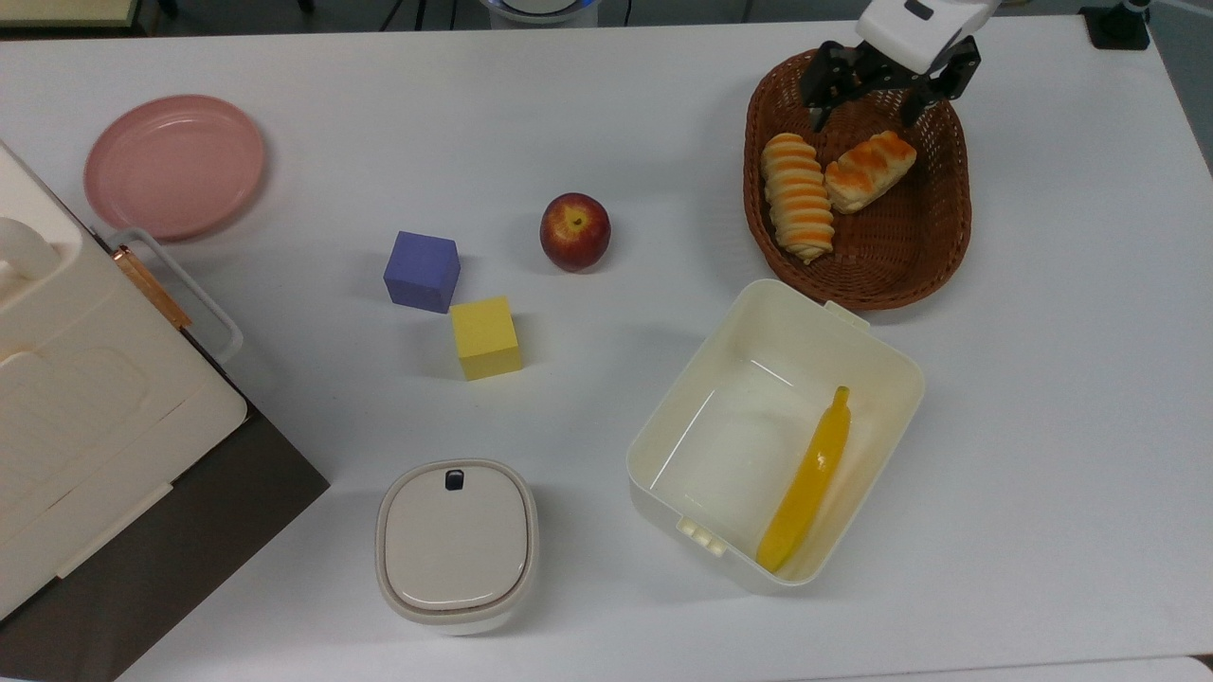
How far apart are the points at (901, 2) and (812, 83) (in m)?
0.151
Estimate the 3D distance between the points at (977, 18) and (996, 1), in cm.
1.9
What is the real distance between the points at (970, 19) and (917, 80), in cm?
11.9
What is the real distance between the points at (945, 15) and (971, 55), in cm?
14.0
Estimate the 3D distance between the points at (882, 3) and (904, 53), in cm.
4.0
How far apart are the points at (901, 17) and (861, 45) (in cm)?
11.2
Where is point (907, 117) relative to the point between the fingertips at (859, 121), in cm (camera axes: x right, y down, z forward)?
4.4, -0.2, -0.6
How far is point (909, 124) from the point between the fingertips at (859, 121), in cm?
4.7
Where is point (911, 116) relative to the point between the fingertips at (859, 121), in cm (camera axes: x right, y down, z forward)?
4.5, -0.1, -1.4
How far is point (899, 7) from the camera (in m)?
0.617
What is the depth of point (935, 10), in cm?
61.4
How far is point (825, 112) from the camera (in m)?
0.784
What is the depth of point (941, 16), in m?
0.613
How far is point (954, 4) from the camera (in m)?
0.613
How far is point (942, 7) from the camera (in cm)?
61.4
